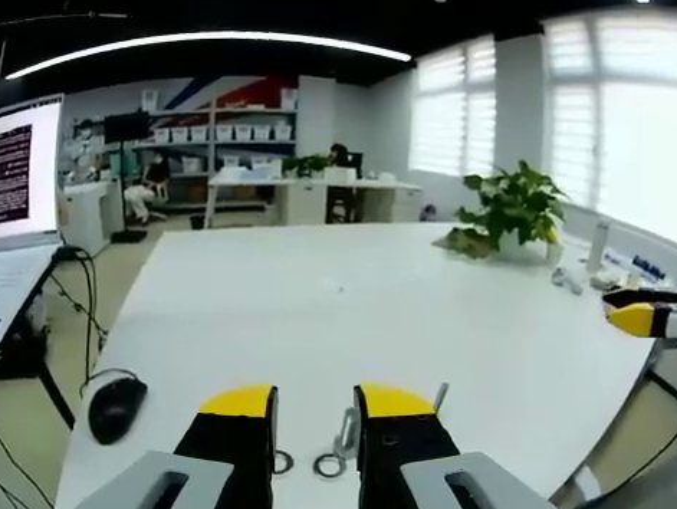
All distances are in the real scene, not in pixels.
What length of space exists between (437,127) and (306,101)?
8.851ft

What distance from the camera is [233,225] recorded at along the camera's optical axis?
159.47 inches

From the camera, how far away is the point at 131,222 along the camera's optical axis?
373.0 cm

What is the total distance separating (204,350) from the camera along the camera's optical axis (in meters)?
0.44

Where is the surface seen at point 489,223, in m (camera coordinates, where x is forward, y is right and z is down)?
(0.956, 0.523, -0.104)

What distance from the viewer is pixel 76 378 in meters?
1.11

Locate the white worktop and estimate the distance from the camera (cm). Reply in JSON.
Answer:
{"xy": [406, 311], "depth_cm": 61.9}

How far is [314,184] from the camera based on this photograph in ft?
10.55

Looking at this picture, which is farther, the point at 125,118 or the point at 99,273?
the point at 125,118

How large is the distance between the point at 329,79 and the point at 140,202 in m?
4.16

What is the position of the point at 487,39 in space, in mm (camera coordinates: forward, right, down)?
(2678, 1888, -2576)

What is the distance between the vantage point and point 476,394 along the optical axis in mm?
382

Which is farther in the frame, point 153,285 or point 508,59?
point 508,59

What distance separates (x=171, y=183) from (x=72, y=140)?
220.8cm

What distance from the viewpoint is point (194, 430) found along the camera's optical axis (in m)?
0.07

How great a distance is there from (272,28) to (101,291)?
4.04 metres

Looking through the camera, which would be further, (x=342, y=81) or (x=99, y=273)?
(x=342, y=81)

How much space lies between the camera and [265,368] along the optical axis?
0.42m
